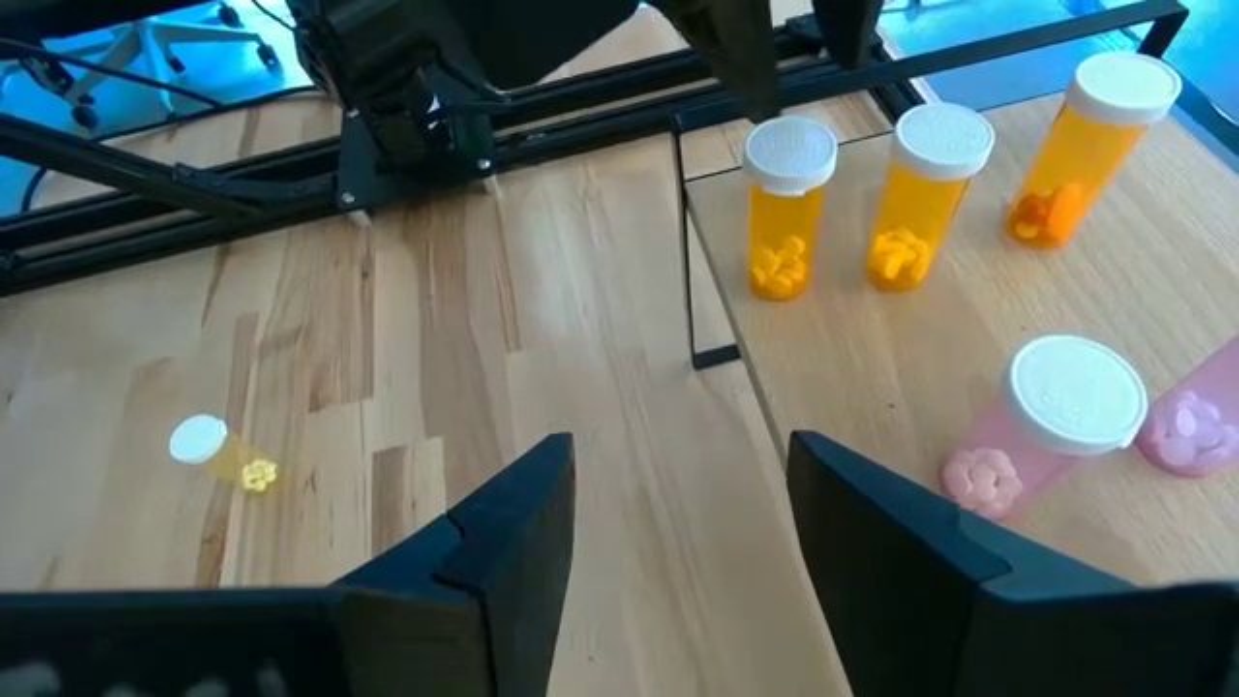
With pixel rows counted downward from the top edge, which has the smaller row number, the ribbed white cap @ [1077, 397] or the yellow bottle @ [1125, 88]? the yellow bottle
A scan reads the image's pixels row by row starting from the bottom. Which does it reach first, the yellow bottle @ [1125, 88] or the ribbed white cap @ [1077, 397]? the ribbed white cap
